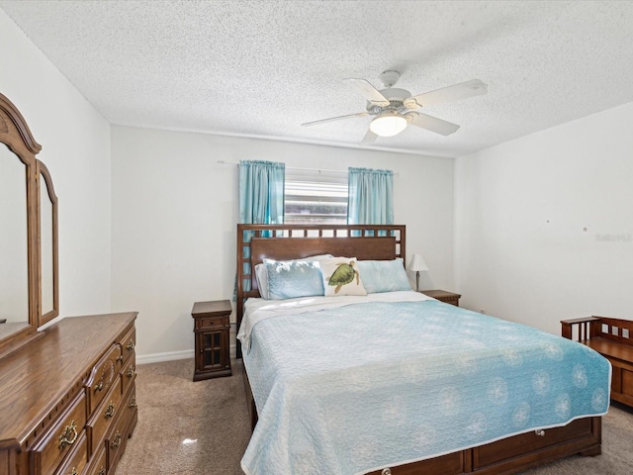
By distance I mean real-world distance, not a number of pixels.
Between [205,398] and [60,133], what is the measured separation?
235cm

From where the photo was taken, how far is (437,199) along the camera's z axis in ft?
15.3

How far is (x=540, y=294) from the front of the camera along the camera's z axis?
3.48 m

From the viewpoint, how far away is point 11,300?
1.54 meters

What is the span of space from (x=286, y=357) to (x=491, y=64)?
2.30 meters

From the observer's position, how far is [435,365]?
1687mm

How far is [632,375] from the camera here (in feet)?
7.72

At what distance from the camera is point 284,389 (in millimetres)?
1476

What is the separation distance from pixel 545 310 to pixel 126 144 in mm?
4888

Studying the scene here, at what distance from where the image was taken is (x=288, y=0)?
1.53 m

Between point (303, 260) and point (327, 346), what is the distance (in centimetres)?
164

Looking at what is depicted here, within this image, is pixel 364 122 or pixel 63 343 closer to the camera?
pixel 63 343

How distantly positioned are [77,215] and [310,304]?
6.77ft

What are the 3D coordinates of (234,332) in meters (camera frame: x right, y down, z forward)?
(-0.95, 1.11, 3.63)

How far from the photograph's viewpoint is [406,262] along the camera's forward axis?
441 cm

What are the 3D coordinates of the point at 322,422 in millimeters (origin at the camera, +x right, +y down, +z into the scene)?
(30, 853, 1442)

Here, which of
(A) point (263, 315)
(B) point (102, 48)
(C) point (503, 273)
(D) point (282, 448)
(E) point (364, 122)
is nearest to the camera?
(D) point (282, 448)

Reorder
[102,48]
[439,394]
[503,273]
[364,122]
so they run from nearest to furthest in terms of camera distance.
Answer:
1. [439,394]
2. [102,48]
3. [364,122]
4. [503,273]

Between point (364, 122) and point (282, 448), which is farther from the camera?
point (364, 122)

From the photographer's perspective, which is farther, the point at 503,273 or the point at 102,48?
the point at 503,273

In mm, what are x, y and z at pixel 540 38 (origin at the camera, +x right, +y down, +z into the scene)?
(1297, -1153, 1805)

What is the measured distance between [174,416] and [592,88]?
4147 mm

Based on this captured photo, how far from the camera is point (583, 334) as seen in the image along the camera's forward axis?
114 inches
